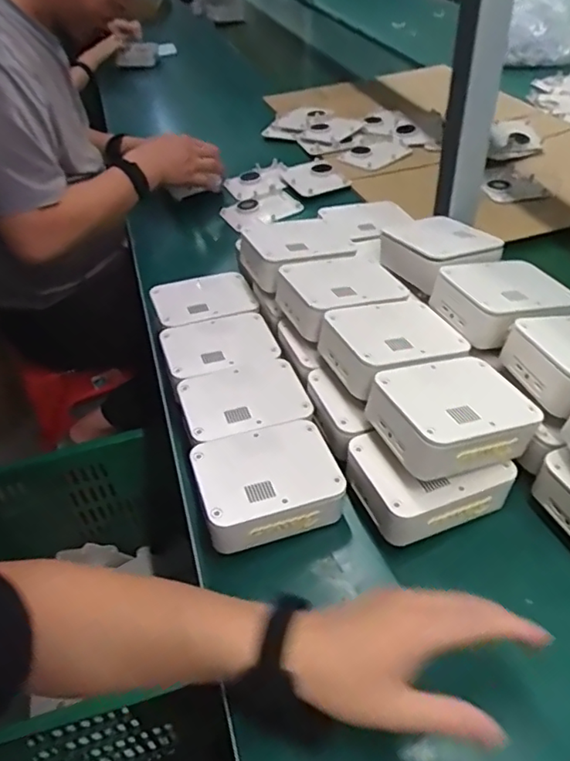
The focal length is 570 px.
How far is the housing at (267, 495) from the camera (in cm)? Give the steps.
Edge pixels: (201, 503), (339, 466)
Actual size ≈ 13.5 cm
Size in the image = √((339 - 201)² + (503 - 466)²) = 143 px
Distance = focal length × actual size / size in the image = 570 × 13.5 / 143 = 53.8 cm
